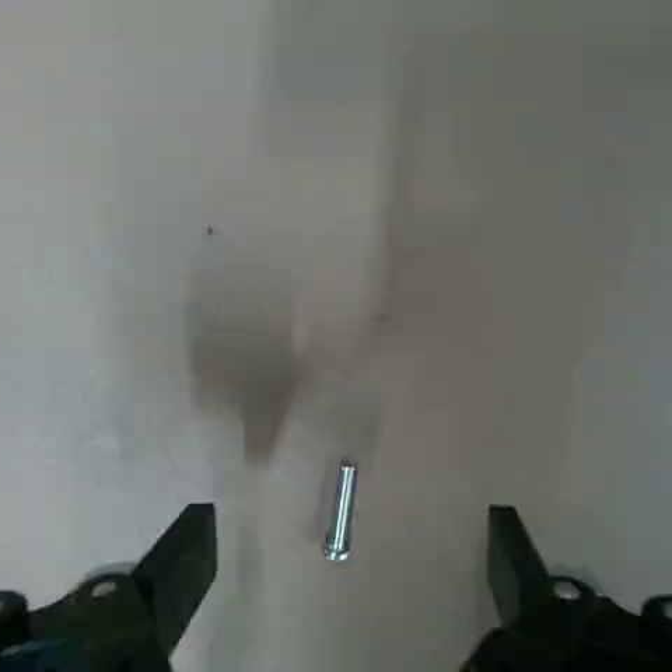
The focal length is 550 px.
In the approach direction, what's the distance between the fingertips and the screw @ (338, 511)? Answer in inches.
around 1.1in
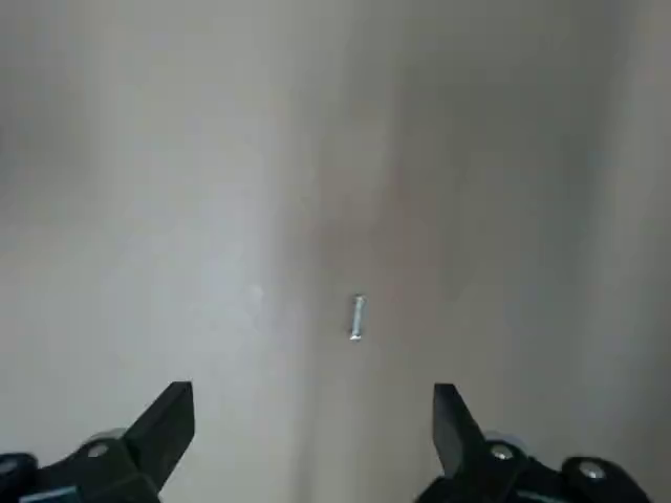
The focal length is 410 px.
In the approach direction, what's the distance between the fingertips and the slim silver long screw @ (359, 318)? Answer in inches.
around 6.2in
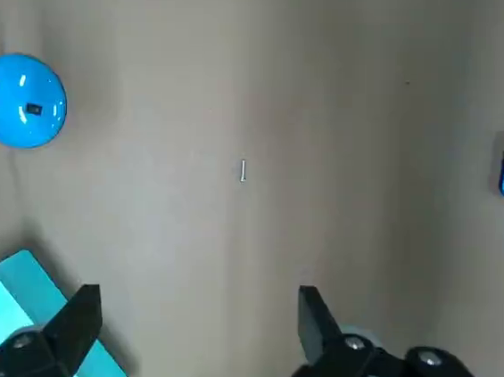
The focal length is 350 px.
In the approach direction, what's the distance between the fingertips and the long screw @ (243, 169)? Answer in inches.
around 15.9in
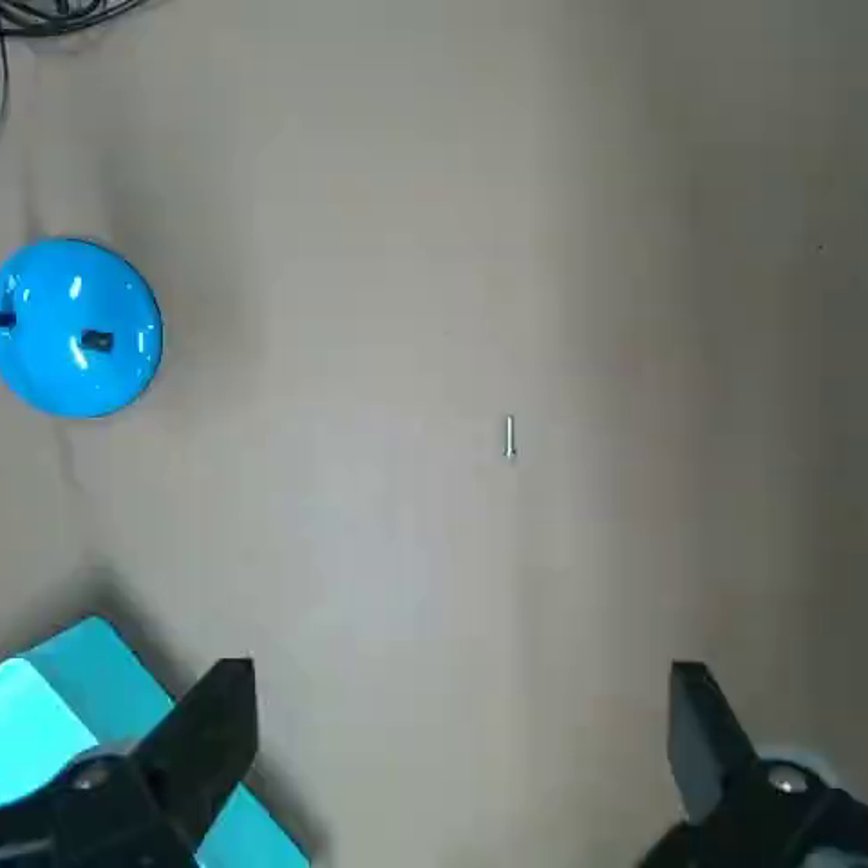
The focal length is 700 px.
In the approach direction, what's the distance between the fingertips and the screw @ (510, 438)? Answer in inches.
around 16.7in
